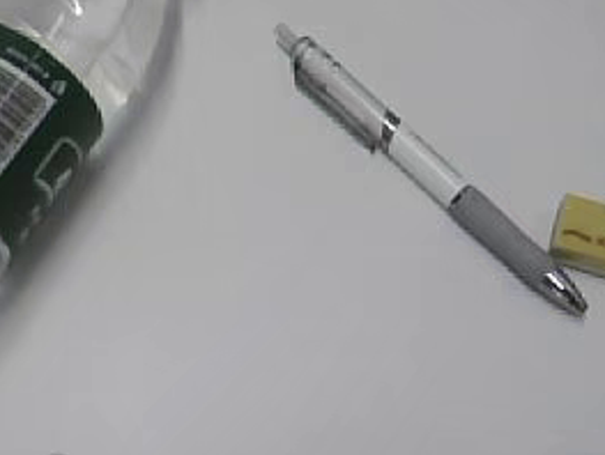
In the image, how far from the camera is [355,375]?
354 millimetres

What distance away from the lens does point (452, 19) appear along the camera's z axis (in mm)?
424

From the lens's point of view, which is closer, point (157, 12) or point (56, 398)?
point (56, 398)

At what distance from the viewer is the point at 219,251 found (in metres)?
0.373

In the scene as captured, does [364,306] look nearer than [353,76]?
Yes

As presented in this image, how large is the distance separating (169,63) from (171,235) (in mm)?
71

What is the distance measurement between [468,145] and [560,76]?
4.7cm

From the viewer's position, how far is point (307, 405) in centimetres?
34.8

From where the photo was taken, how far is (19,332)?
14.04 inches

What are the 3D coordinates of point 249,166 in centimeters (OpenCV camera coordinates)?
(-1.8, -2.1, 38.9)

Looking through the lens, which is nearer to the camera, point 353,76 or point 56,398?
point 56,398

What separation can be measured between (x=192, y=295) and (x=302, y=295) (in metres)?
0.036

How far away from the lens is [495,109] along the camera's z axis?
404 millimetres

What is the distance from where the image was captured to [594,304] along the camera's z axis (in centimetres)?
36.9

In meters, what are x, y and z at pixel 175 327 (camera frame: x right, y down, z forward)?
(-0.040, 0.032, 0.359)

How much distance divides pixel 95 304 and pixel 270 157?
80 millimetres

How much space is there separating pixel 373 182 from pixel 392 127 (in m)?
0.020

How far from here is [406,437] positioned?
345mm

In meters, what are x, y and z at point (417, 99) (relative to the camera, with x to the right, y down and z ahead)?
(0.041, -0.046, 0.405)

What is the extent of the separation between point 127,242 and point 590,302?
0.501ft

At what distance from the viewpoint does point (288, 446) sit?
1.122ft
